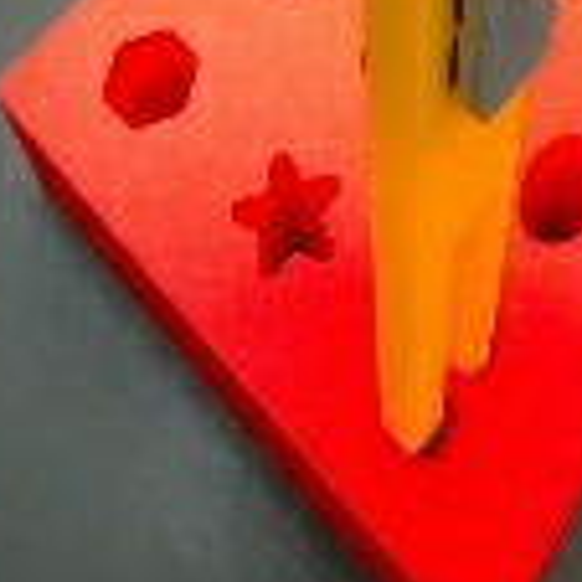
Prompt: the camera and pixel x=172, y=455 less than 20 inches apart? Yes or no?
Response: Yes.

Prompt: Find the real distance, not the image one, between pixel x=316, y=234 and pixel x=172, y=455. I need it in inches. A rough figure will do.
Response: 3 inches.

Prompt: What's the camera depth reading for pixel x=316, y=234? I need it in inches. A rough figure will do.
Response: 12 inches.

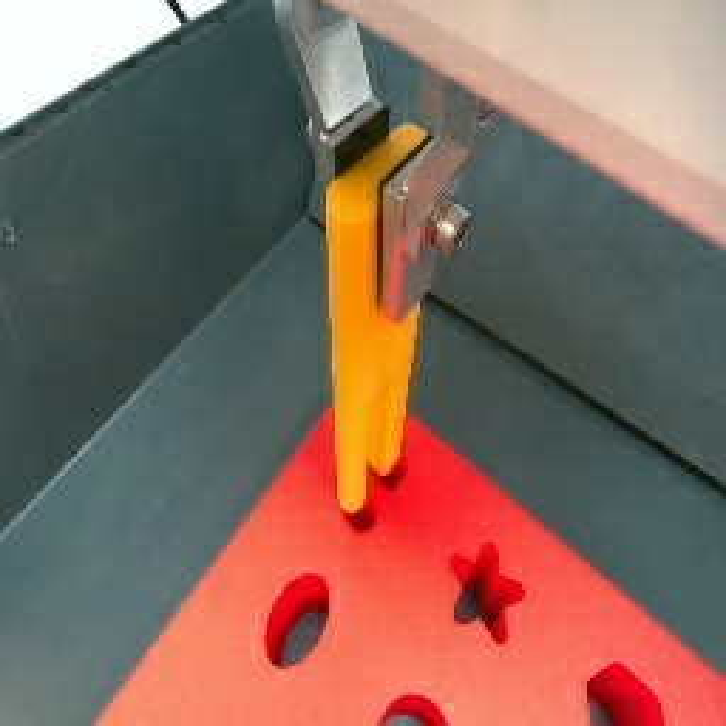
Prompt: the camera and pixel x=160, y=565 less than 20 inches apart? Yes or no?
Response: Yes.

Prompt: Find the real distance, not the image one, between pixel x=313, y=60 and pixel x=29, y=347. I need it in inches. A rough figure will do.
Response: 10 inches.

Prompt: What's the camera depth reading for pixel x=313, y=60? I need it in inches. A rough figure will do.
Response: 4 inches.

